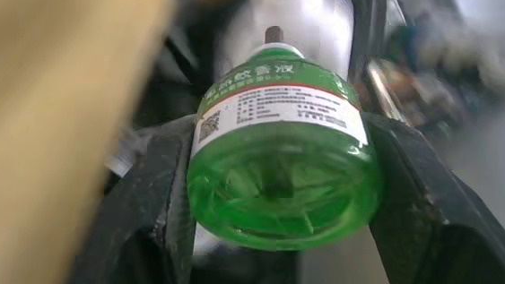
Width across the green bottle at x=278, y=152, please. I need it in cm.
4.6 cm
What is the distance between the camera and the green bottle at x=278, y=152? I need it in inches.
2.6 in
